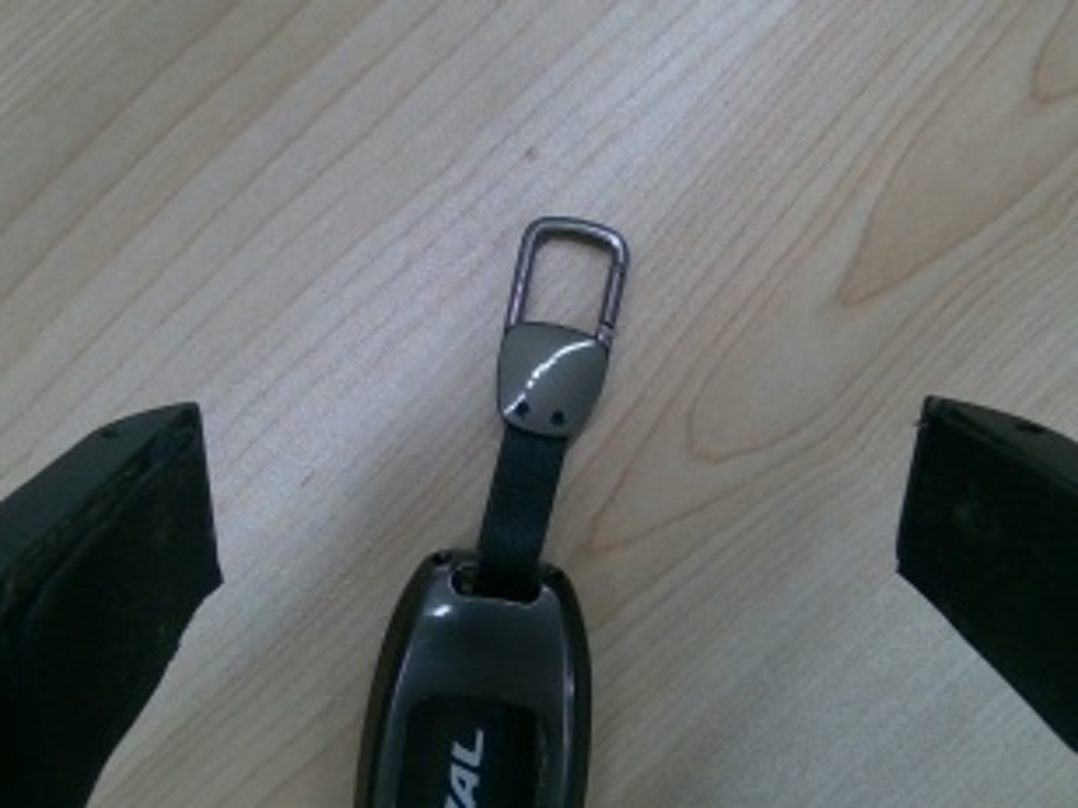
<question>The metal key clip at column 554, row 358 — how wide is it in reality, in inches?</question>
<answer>0.8 inches wide.</answer>
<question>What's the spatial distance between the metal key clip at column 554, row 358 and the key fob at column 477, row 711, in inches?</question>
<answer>That's roughly 2.6 inches.</answer>
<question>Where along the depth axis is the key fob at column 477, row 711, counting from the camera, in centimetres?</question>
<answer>Its depth is about 13.7 centimetres.</answer>
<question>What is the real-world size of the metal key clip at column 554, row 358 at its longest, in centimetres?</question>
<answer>That's around 4.3 centimetres.</answer>
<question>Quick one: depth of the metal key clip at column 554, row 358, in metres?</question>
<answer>About 0.144 metres.</answer>
